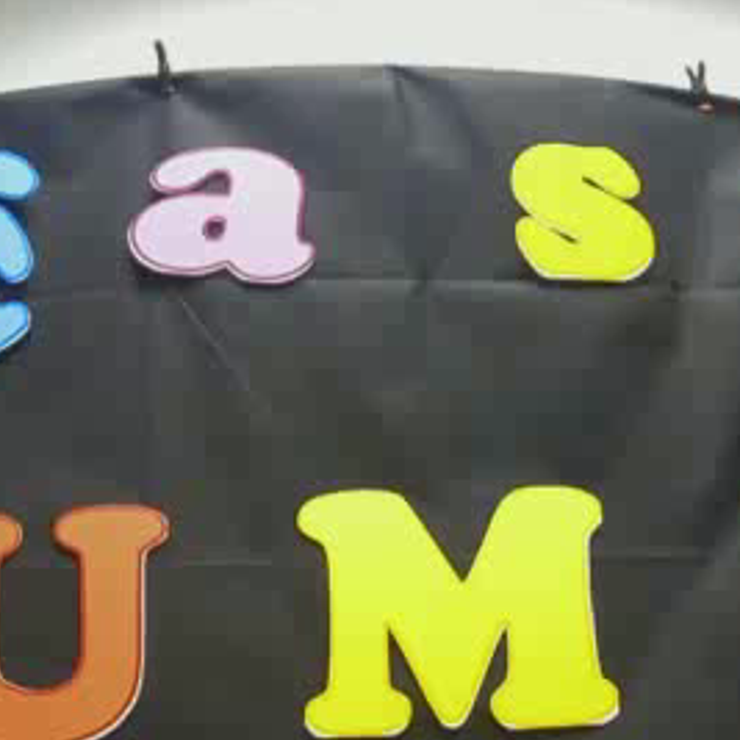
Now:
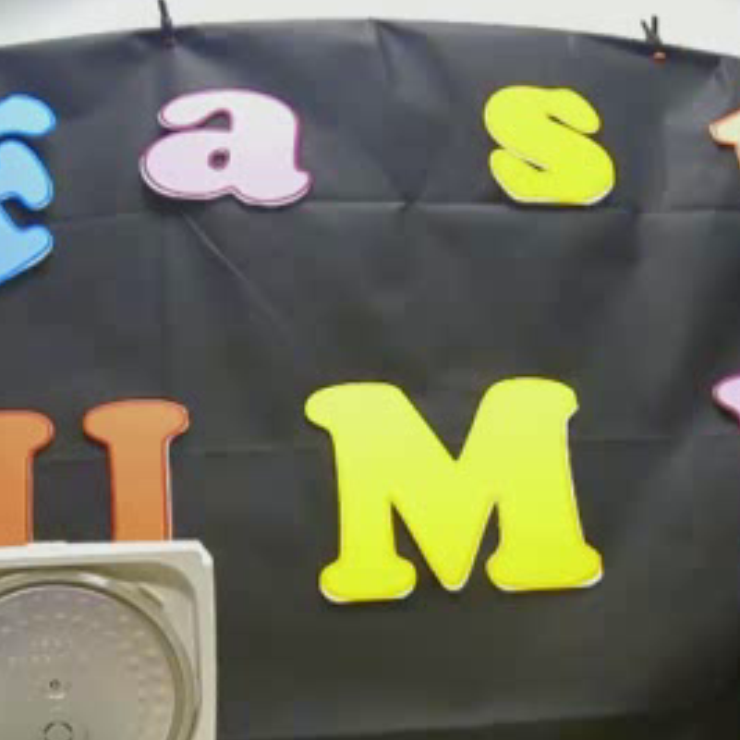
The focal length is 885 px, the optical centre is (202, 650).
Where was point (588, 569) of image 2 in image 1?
[603, 705]
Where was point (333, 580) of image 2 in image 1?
[319, 714]
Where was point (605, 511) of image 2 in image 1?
[626, 638]
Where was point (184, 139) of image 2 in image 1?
[177, 205]
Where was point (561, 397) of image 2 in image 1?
[584, 506]
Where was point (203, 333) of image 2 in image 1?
[189, 429]
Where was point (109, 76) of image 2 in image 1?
[100, 129]
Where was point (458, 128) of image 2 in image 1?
[481, 192]
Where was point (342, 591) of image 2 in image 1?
[328, 727]
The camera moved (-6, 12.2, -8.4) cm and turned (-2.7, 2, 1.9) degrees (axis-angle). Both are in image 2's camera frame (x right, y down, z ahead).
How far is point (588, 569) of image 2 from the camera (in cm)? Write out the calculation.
Match in image 1: (603, 705)
Lens distortion: too large to triangulate
Depth by eye ≈ 101.4 cm
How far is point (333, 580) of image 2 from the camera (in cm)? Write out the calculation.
Match in image 1: (319, 714)
Lens distortion: too large to triangulate
Depth by eye ≈ 104.5 cm
